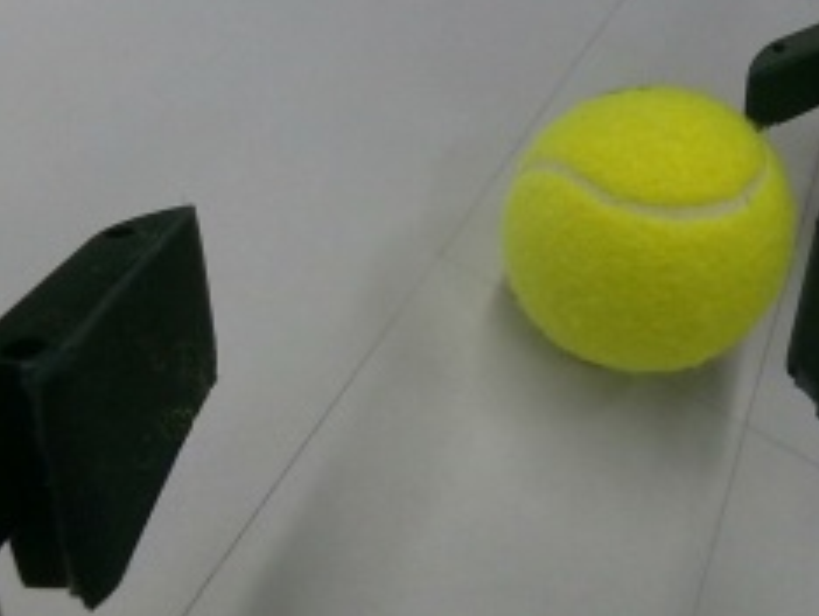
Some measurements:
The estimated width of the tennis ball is 6.2 centimeters.
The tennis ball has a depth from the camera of 15.1 centimeters.
